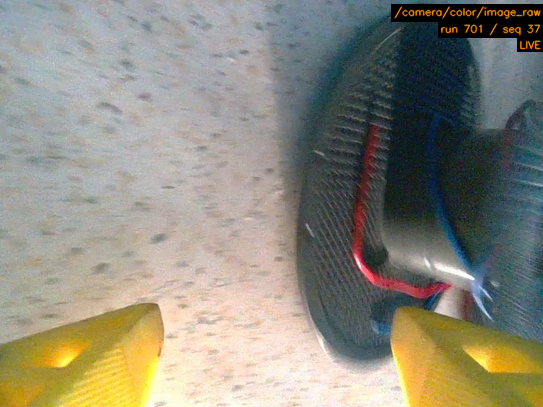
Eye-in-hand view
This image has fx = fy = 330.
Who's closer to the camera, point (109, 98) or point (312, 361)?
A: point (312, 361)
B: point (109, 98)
B
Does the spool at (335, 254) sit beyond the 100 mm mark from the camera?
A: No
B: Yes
B
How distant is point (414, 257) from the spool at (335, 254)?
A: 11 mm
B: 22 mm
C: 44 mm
C
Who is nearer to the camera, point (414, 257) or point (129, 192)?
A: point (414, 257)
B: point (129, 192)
B
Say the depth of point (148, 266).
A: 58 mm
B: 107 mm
B
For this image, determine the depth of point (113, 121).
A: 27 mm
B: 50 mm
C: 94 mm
C
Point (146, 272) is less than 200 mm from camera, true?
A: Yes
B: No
A
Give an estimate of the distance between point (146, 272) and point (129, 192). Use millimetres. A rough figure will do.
27 mm
